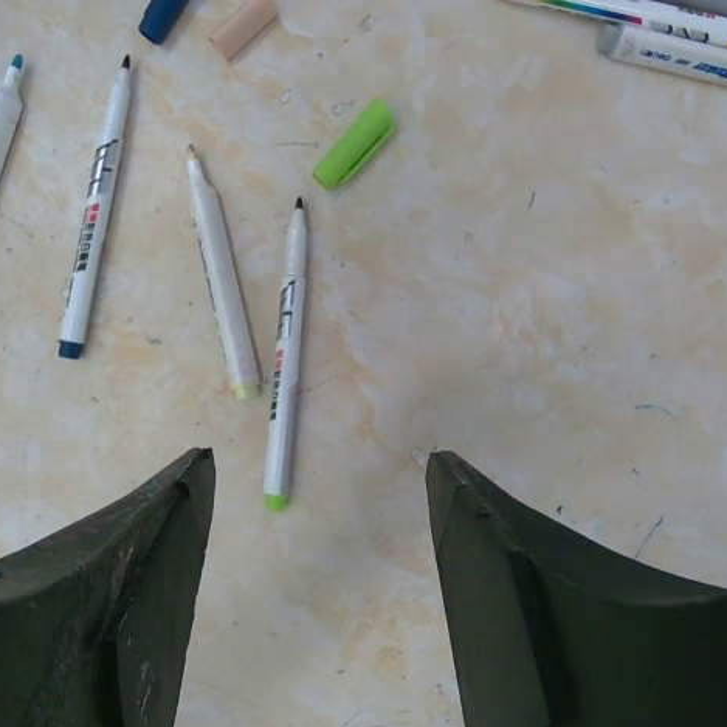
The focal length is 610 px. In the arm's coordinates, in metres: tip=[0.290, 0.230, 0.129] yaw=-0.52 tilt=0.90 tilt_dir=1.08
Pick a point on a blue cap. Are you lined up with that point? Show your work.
Blue cap: at (154, 30)
Going straight down, the gripper lands at: (337, 430)
Offset right in the picture ≈ -0.079 m
Offset up in the picture ≈ 0.172 m
Picture right, in the arm's axes = (cos(yaw), sin(yaw)) = (cos(-0.52), sin(-0.52)) = (0.868, -0.497)
Picture up, in the arm's axes = (-sin(yaw), cos(yaw)) = (0.497, 0.868)
Move = offset right · picture right + offset up · picture up = -0.079 · (0.868, -0.497) + 0.172 · (0.497, 0.868) = (0.017, 0.189) m
New position = tip + move = (0.290, 0.230) + (0.017, 0.189) = (0.307, 0.419) m
Length of the move = √(0.017² + 0.189²) = 0.190 m
Lined up (within 0.02 m)? 0.190 ≥ 0.02, so no
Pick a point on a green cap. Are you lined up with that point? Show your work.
Green cap: at (374, 127)
Going straight down, the gripper lands at: (337, 430)
Offset right in the picture ≈ 0.016 m
Offset up in the picture ≈ 0.128 m
Picture right, in the arm's axes = (cos(yaw), sin(yaw)) = (cos(-0.52), sin(-0.52)) = (0.868, -0.497)
Picture up, in the arm's axes = (-sin(yaw), cos(yaw)) = (0.497, 0.868)
Move = offset right · picture right + offset up · picture up = 0.016 · (0.868, -0.497) + 0.128 · (0.497, 0.868) = (0.078, 0.103) m
New position = tip + move = (0.290, 0.230) + (0.078, 0.103) = (0.368, 0.333) m
Length of the move = √(0.078² + 0.103²) = 0.129 m
Lined up (within 0.02 m)? 0.129 ≥ 0.02, so no
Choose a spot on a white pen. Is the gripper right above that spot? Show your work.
White pen: at (112, 140)
Going straight down, the gripper lands at: (337, 430)
Offset right in the picture ≈ -0.098 m
Offset up in the picture ≈ 0.125 m
Picture right, in the arm's axes = (cos(yaw), sin(yaw)) = (cos(-0.52), sin(-0.52)) = (0.868, -0.497)
Picture up, in the arm's axes = (-sin(yaw), cos(yaw)) = (0.497, 0.868)
Move = offset right · picture right + offset up · picture up = -0.098 · (0.868, -0.497) + 0.125 · (0.497, 0.868) = (-0.023, 0.157) m
New position = tip + move = (0.290, 0.230) + (-0.023, 0.157) = (0.267, 0.387) m
Length of the move = √((-0.023)² + 0.157²) = 0.159 m
Lined up (within 0.02 m)? 0.159 ≥ 0.02, so no
